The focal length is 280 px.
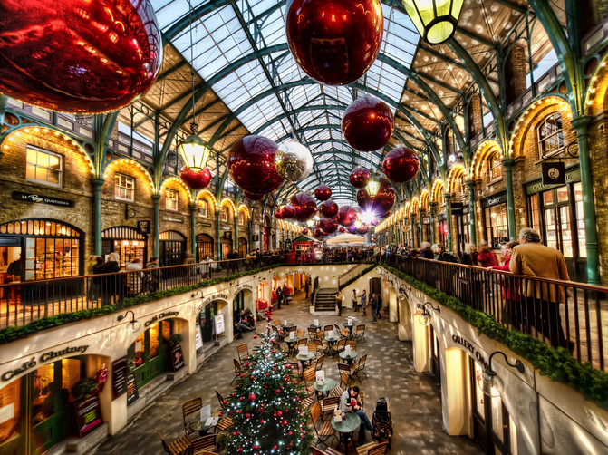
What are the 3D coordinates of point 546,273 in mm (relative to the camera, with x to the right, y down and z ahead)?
(3012, 568, 3438)

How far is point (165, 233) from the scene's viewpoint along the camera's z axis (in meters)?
15.0

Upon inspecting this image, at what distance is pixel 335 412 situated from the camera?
22.2 ft

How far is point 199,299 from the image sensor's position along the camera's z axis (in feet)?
38.9

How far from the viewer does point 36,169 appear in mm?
8977

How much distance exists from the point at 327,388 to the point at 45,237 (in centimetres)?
1036

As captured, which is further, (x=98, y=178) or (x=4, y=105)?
(x=98, y=178)

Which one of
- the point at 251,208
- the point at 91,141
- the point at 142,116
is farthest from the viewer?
the point at 251,208

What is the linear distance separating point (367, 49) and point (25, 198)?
10.9m

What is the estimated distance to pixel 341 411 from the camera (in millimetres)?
7004

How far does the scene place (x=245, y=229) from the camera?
986 inches

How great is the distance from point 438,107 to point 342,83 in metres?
14.7

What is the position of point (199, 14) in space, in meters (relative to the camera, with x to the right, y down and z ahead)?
(-3.73, -7.61, 9.93)

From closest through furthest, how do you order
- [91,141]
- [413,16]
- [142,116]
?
[413,16]
[91,141]
[142,116]

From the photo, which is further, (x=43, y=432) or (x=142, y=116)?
(x=142, y=116)

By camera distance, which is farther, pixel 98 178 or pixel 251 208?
pixel 251 208

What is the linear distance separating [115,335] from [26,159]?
6.26 meters

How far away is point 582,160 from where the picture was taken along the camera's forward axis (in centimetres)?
701

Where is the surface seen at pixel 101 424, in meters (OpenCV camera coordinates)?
(-5.67, 5.53, 7.78)

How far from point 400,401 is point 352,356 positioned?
7.75 feet

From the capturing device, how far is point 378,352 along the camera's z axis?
42.4 ft

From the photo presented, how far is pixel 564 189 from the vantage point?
27.1 ft

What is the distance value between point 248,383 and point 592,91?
33.9 feet
